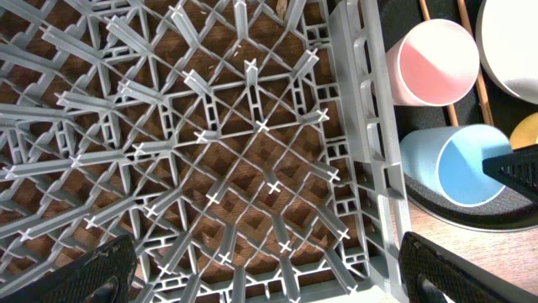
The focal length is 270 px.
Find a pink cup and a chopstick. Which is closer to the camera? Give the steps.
Pink cup: at (432, 58), depth ≈ 26.0 cm
Chopstick: at (452, 116), depth ≈ 32.9 cm
Comparison: 26.0 < 32.9
Closer to the camera: pink cup
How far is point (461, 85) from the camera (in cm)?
25.0
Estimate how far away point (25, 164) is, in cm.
28.7
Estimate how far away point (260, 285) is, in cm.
32.6
